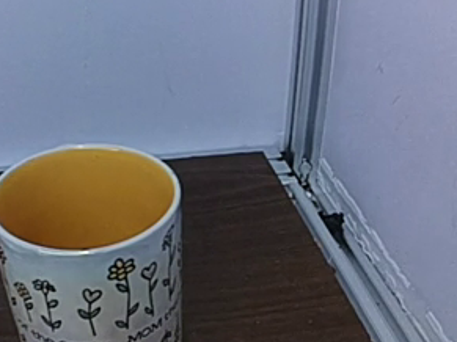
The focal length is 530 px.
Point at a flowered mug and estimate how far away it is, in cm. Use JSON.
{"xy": [85, 217], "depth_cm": 27.6}
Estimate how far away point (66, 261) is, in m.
0.20
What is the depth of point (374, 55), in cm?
41.0
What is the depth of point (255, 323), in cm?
31.7
